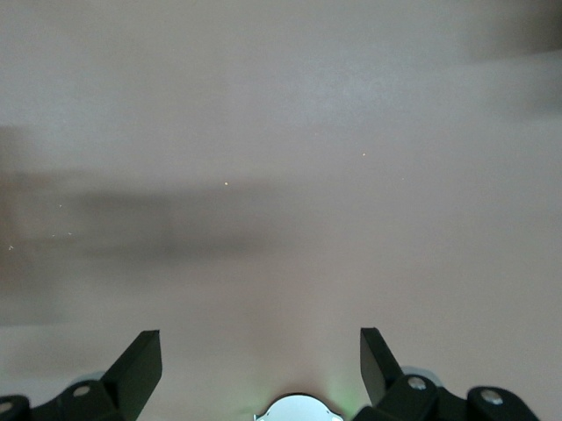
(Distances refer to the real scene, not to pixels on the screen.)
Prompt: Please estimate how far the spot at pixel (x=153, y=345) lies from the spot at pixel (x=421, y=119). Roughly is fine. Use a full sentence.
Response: The estimated distance from the spot at pixel (x=421, y=119) to the spot at pixel (x=153, y=345) is 55 centimetres.

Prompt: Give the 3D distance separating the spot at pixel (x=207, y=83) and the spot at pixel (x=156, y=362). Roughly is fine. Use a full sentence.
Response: A string stretched from the spot at pixel (x=207, y=83) to the spot at pixel (x=156, y=362) would measure 51 centimetres.

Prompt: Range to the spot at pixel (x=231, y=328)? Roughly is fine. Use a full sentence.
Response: The estimated depth of the spot at pixel (x=231, y=328) from the camera is 67 centimetres.

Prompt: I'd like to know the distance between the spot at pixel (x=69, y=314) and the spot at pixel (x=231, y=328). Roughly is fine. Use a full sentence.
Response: In the real scene, the spot at pixel (x=69, y=314) and the spot at pixel (x=231, y=328) are separated by 33 centimetres, point to point.

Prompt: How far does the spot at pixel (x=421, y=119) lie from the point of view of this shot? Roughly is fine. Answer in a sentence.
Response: The camera's distance to the spot at pixel (x=421, y=119) comes out to 57 centimetres.

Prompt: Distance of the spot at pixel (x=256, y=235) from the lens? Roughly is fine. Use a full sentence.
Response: The range from the camera to the spot at pixel (x=256, y=235) is 62 centimetres.

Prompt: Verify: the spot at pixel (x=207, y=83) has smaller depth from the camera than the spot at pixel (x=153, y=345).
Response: nope

